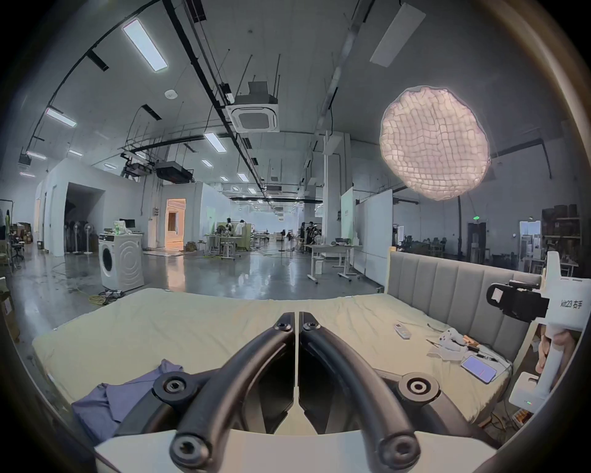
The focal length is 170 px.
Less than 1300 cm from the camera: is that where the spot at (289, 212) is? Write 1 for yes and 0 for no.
1
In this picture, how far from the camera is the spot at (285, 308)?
Somewhere near 105 cm.
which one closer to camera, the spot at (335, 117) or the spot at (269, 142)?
The spot at (335, 117) is nearer.
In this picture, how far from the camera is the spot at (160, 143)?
Close to 395 cm.
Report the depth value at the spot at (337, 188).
Approximately 626 cm.
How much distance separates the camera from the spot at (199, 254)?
Looks like 589 cm.
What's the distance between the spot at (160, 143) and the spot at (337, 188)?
642 cm or so.
